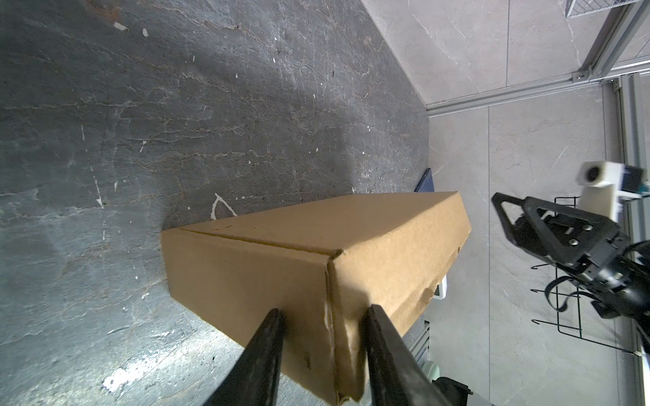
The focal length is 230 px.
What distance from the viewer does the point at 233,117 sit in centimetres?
22.0

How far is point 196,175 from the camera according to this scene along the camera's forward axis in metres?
0.194

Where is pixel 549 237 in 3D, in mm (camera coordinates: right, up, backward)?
(273, -51, -276)

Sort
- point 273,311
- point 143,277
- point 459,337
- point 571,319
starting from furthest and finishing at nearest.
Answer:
point 459,337 > point 571,319 > point 143,277 > point 273,311

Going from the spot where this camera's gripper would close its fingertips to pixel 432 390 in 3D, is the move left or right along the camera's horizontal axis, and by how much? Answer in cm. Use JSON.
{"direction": "right", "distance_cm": 2.6}

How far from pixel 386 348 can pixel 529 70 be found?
882 millimetres

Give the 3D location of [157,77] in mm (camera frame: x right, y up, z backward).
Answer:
(-127, 81, -172)

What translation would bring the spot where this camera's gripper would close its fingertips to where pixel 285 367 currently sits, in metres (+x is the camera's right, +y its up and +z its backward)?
(-0.016, -0.019, -0.002)

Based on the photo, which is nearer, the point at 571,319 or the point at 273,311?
the point at 273,311

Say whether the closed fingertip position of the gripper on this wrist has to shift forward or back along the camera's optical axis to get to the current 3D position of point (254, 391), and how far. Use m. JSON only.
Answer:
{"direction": "back", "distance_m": 0.036}

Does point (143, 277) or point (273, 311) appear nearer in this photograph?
point (273, 311)

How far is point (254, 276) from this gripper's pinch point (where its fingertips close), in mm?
37

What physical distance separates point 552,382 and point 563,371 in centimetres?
3.9

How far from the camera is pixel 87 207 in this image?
143mm

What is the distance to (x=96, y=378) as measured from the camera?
0.146m

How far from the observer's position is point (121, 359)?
0.155 metres

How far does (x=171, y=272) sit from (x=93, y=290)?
4.1 centimetres

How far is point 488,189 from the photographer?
2.462 feet

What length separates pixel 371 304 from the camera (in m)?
0.094

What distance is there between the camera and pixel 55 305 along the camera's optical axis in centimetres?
13.2

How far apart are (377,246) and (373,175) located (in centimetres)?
37.5

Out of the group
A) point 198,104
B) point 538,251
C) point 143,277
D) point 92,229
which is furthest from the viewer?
point 538,251

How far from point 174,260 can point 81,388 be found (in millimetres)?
83

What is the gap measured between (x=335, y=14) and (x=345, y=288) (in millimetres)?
404

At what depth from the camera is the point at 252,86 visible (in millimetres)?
238

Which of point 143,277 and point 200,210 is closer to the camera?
point 143,277

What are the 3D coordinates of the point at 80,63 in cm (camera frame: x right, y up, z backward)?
(-15.1, 7.5, -14.0)
